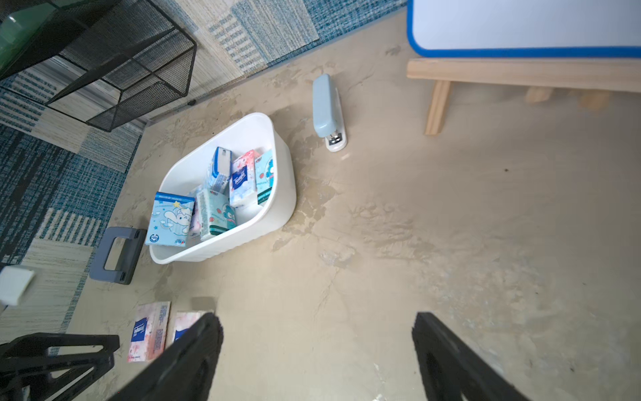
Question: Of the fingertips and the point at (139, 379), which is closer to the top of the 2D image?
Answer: the fingertips

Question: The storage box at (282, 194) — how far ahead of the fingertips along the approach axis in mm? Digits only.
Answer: 192

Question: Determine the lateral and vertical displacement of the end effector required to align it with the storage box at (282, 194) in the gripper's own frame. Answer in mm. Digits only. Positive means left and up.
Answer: (+44, -34)

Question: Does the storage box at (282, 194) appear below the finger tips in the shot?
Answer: no

